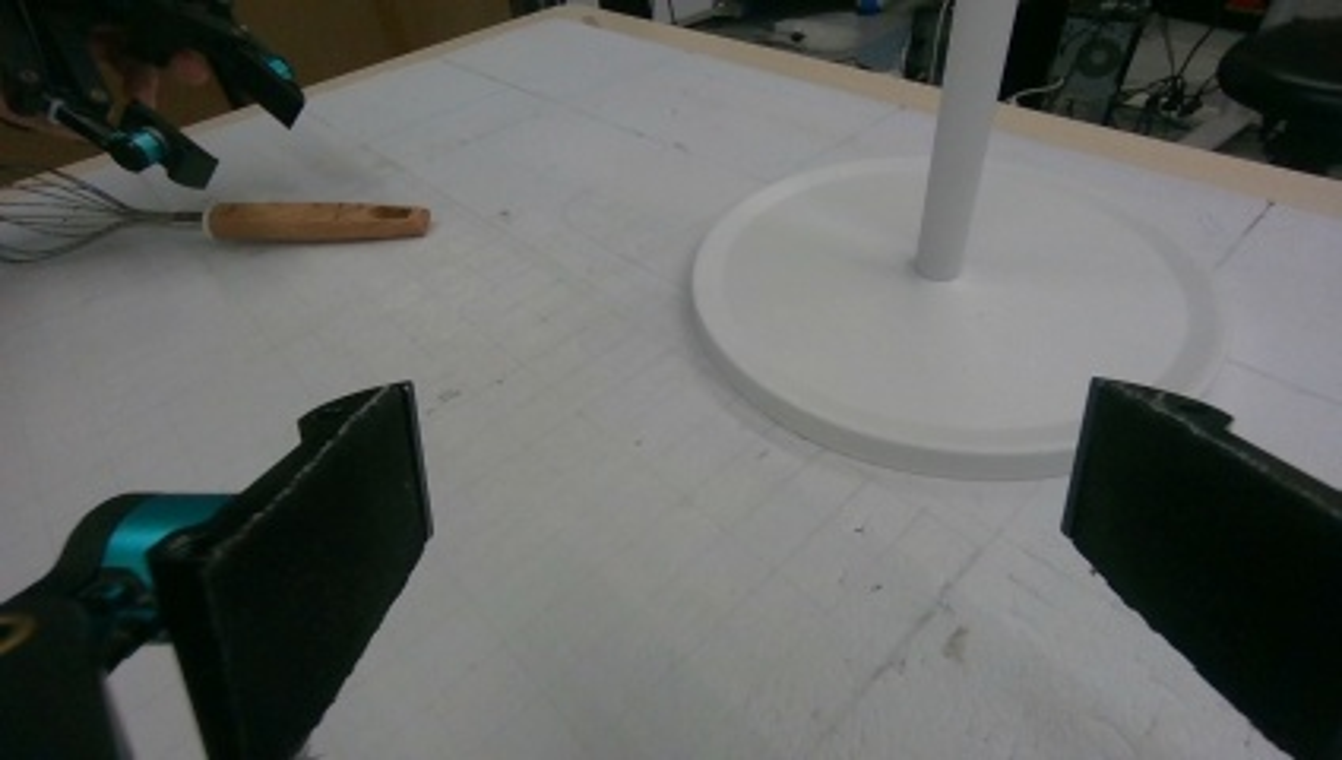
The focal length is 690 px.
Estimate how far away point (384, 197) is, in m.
0.408
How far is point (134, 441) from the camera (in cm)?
26.8
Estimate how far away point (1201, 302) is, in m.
0.254
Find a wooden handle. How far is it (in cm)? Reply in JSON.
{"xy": [273, 223], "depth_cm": 36.6}
